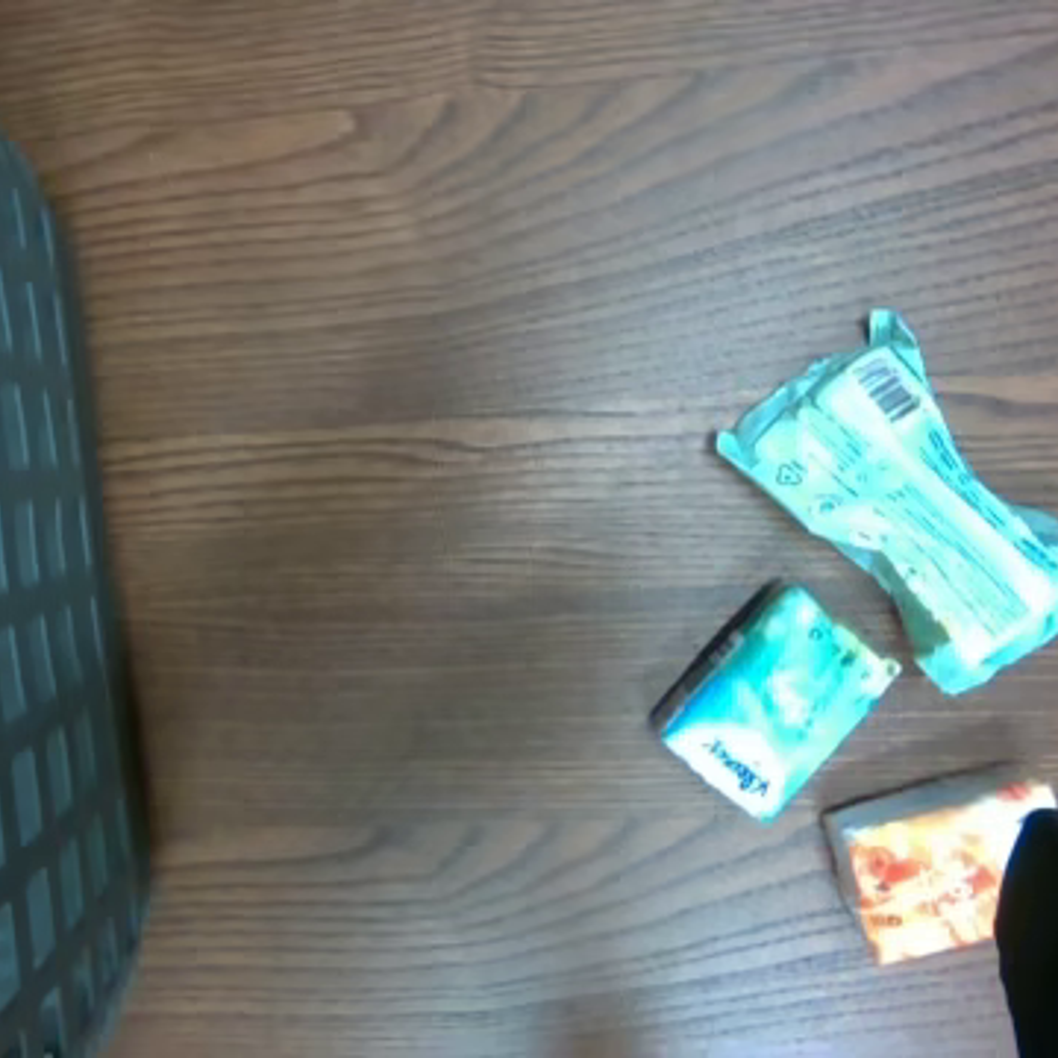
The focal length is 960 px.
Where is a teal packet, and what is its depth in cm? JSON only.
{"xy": [991, 571], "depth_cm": 32.0}
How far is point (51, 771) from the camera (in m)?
0.292
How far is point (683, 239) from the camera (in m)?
0.359
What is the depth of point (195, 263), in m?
0.381
